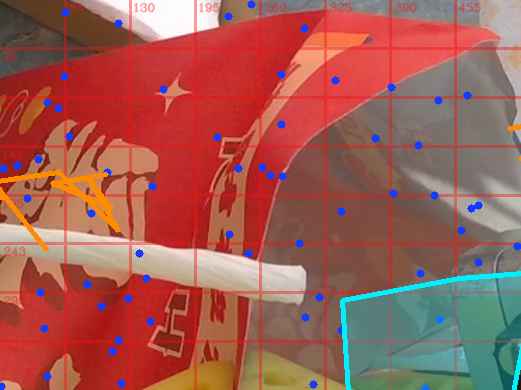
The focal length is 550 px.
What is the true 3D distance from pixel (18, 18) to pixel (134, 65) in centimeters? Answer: About 18.5cm, straight-line.
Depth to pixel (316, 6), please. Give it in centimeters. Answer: That's 48.7cm.
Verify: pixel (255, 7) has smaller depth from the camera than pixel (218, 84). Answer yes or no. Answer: no
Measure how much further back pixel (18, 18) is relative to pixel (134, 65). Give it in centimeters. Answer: Around 14.3cm deeper.
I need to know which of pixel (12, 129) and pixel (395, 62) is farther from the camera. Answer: That's pixel (12, 129).
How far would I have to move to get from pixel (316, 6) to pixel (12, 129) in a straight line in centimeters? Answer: About 34.2cm apart.
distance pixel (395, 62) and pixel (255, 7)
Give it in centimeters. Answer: Somewhere around 28.5cm.
